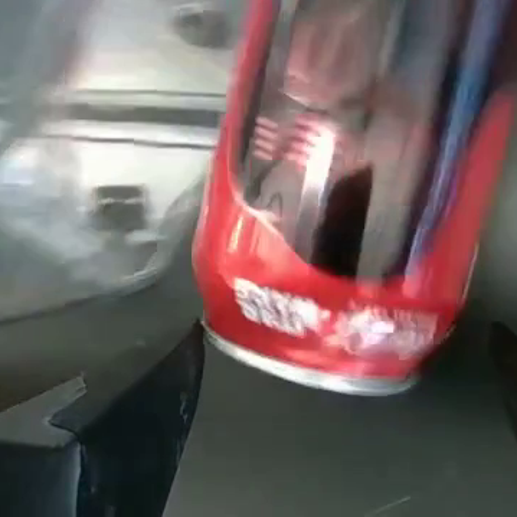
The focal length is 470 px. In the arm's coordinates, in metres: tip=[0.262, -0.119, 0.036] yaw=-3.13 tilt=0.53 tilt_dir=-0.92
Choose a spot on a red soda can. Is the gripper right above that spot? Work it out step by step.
Red soda can: pixel (337, 215)
Where the gripper would land: (347, 341)
Gap right in the picture ≈ 0.003 m
Gap up in the picture ≈ 0.026 m
Picture right, in the arm's axes = (cos(yaw), sin(yaw)) = (cos(-3.13), sin(-3.13)) = (-1.000, -0.012)
Picture up, in the arm's axes = (-sin(yaw), cos(yaw)) = (0.012, -1.000)
Move = gap right × picture right + gap up × picture up = 0.003 × (-1.000, -0.012) + 0.026 × (0.012, -1.000) = (-0.003, -0.026) m
Goal = tip + move = (0.262, -0.119) + (-0.003, -0.026) = (0.259, -0.145) m
Length of the move = √((-0.003)² + (-0.026)²) = 0.026 m
Lined up (within 0.02 m)? 0.026 ≥ 0.02, so no
